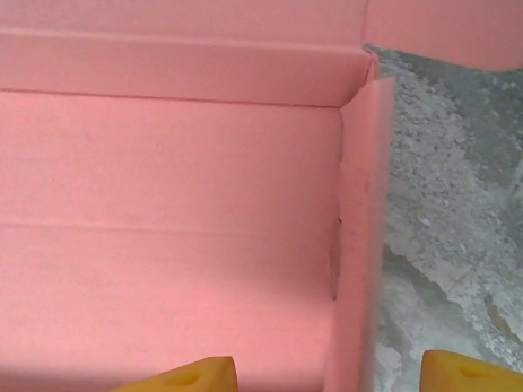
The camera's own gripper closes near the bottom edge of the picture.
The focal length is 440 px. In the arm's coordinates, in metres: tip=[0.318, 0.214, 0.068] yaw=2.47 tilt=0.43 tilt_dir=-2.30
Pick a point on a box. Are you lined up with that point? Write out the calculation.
Box: at (179, 103)
Where the gripper would land: (324, 313)
Offset right in the picture: about -0.045 m
Offset up in the picture: about 0.070 m
Picture right, in the arm's axes = (cos(yaw), sin(yaw)) = (cos(2.47), sin(2.47)) = (-0.783, 0.622)
Picture up, in the arm's axes = (-sin(yaw), cos(yaw)) = (-0.622, -0.783)
Move = offset right * picture right + offset up * picture up = -0.045 * (-0.783, 0.622) + 0.070 * (-0.622, -0.783) = (-0.008, -0.083) m
New position = tip + move = (0.318, 0.214) + (-0.008, -0.083) = (0.310, 0.131) m
Distance to move = sqrt((-0.008)^2 + (-0.083)^2) = 0.083 m
Lined up (within 0.02 m)? 0.083 >= 0.02, so no
